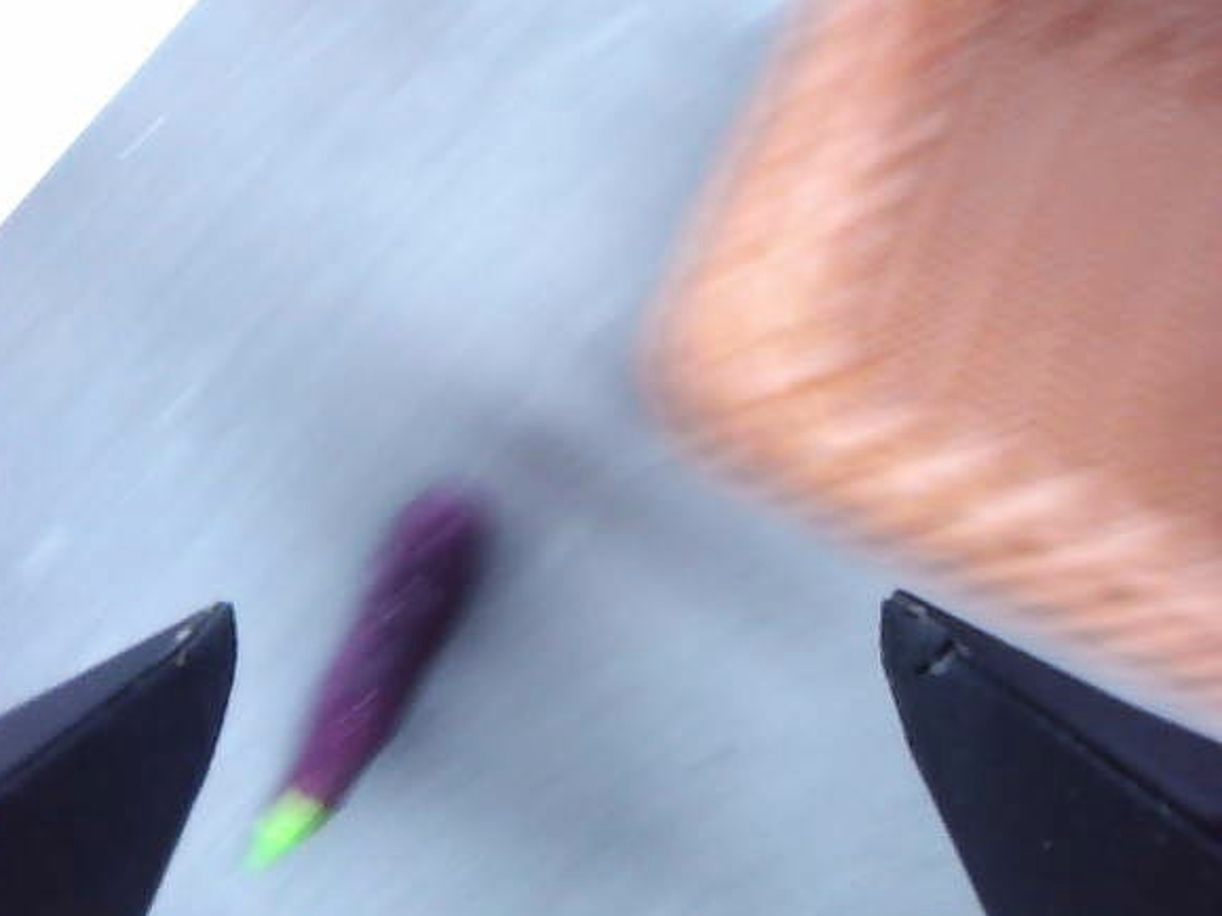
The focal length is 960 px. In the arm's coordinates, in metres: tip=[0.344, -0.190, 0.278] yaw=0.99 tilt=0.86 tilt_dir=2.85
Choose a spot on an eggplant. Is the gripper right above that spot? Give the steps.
Eggplant: pixel (385, 665)
Spot straight below the gripper: (786, 800)
Offset right in the picture ≈ -0.150 m
Offset up in the picture ≈ 0.054 m
Picture right, in the arm's axes = (cos(yaw), sin(yaw)) = (cos(0.99), sin(0.99)) = (0.549, 0.836)
Picture up, in the arm's axes = (-sin(yaw), cos(yaw)) = (-0.836, 0.549)
Move = offset right × picture right + offset up × picture up = -0.150 × (0.549, 0.836) + 0.054 × (-0.836, 0.549) = (-0.127, -0.096) m
New position = tip + move = (0.344, -0.190) + (-0.127, -0.096) = (0.217, -0.286) m
Distance to move = √((-0.127)² + (-0.096)²) = 0.159 m
Lined up (within 0.02 m)? 0.159 ≥ 0.02, so no
